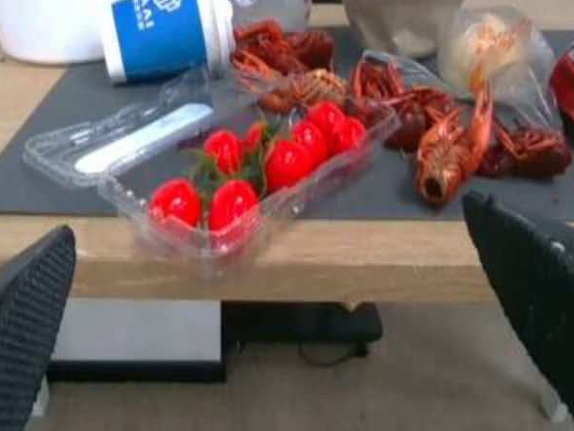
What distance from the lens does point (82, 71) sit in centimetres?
45.7

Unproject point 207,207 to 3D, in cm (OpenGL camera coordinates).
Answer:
(-4.5, 0.3, -26.7)

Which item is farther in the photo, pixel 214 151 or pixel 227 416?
pixel 227 416

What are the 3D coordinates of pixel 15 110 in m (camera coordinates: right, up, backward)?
(-0.240, 0.070, -0.386)

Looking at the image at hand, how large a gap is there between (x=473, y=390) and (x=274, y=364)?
0.496m

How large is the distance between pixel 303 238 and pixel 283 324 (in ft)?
3.224

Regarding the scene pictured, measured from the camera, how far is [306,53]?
0.472m

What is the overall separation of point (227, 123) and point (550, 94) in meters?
0.279

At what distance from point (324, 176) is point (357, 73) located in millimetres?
136

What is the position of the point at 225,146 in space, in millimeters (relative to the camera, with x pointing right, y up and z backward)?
(-39, 33, -298)

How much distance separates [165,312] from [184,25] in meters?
0.762

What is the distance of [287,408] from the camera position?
1.149 meters

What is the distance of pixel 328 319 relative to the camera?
4.168ft

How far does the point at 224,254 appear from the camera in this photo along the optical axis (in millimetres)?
217

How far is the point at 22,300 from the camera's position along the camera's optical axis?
0.086m

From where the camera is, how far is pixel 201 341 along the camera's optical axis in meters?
1.129

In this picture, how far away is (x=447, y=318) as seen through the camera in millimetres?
1439

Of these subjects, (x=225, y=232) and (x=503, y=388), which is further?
(x=503, y=388)

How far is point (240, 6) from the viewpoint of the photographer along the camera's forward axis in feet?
1.685

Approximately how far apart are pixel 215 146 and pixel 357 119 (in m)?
0.126

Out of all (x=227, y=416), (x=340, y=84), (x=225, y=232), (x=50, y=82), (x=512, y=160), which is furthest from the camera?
(x=227, y=416)

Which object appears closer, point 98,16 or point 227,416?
point 98,16

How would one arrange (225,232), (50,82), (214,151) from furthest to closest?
(50,82), (214,151), (225,232)
